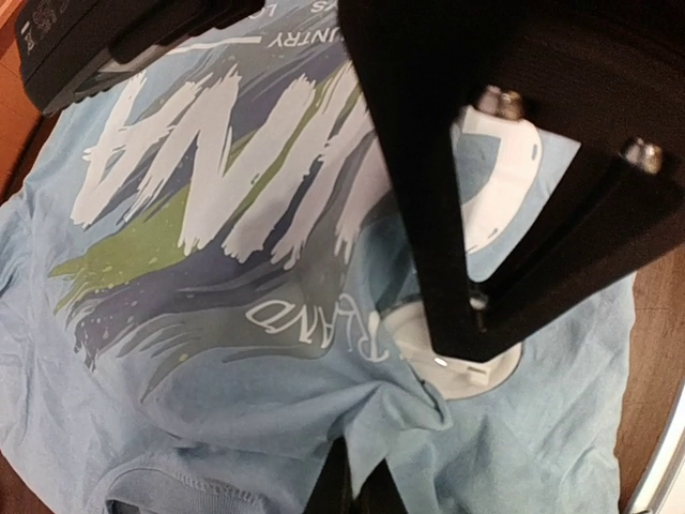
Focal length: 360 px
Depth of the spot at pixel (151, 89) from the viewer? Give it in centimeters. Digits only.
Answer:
19.0
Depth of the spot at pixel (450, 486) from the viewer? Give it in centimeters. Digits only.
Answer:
8.7
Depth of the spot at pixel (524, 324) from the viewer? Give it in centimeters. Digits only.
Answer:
7.0
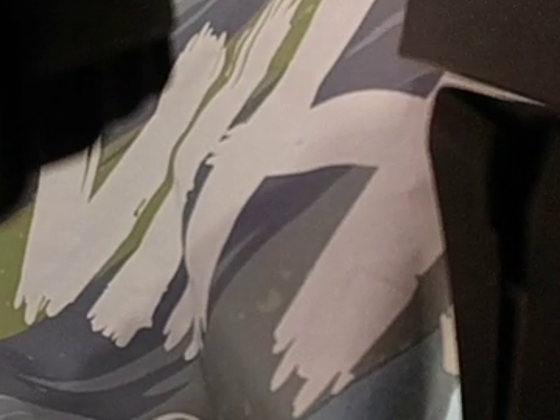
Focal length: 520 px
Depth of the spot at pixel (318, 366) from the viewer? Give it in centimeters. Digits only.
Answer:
9.5
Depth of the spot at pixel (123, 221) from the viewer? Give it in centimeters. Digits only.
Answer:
14.9
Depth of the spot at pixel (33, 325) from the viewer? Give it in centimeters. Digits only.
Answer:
13.9
